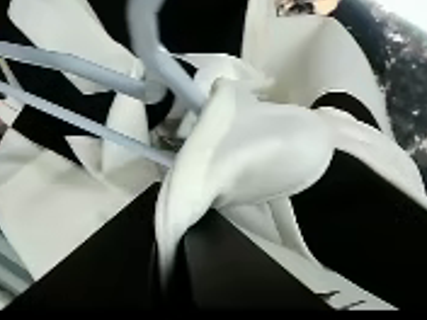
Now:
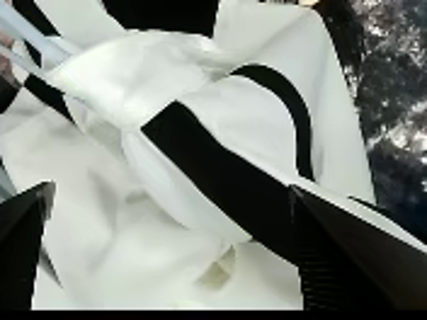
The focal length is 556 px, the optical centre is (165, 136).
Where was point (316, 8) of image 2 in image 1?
[334, 16]
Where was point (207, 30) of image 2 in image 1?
[234, 49]
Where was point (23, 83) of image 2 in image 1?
[10, 125]
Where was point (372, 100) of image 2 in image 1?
[402, 110]
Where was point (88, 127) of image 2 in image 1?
[100, 169]
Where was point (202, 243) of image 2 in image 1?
hidden
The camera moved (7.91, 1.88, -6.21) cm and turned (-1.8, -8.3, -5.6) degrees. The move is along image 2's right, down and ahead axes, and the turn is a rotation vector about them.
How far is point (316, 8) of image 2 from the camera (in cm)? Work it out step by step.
Same point in image 1: (334, 16)
Lens distortion: small
Corrected for the turn = (334, 16) rotated by (1.8, 8.3, 5.6) degrees = (441, 12)
Shift in x = 441 - 316 = 125 px
Pixels from centre = 441 - 165 = 276 px
Depth = (focal length * move right - pixels from centre * move ahead) / shift = (556 * 7.91 - 276 * (-6.21)) / 125 = (4397.96 - (-1713.96)) / 125 = 6111.92 / 125 = 48.9 cm
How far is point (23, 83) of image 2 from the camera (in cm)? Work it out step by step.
Same point in image 1: (10, 125)
Lens distortion: small
Corrected for the turn = (10, 125) rotated by (1.8, 8.3, 5.6) degrees = (96, 97)
Shift in x = 96 - 23 = 73 px
Pixels from centre = 96 - 165 = -69 px
Depth = (focal length * move right - pixels from centre * move ahead) / shift = (556 * 7.91 - (-69) * (-6.21)) / 73 = (4397.96 - 428.49) / 73 = 3969.47 / 73 = 54.4 cm
